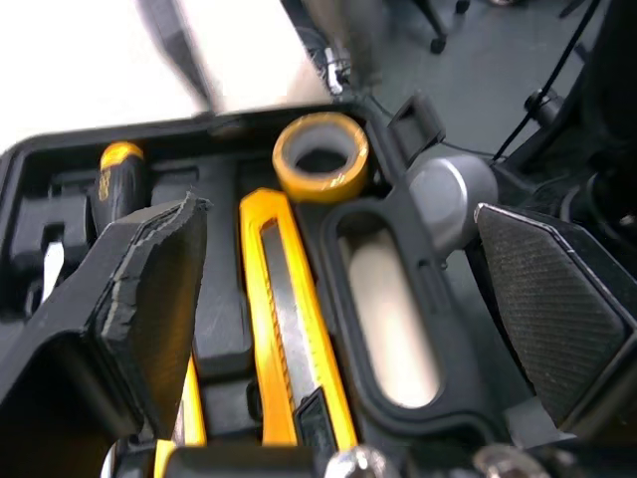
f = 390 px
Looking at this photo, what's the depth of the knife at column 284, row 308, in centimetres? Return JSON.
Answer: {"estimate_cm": 16.2}
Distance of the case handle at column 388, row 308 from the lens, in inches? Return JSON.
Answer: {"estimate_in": 6.6}
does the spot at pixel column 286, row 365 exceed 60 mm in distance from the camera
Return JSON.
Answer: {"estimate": true}
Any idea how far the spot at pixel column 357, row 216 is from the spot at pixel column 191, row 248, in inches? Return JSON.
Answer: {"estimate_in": 4.5}
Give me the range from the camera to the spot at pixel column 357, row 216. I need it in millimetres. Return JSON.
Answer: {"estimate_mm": 188}
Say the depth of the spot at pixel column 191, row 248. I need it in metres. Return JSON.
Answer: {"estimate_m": 0.083}
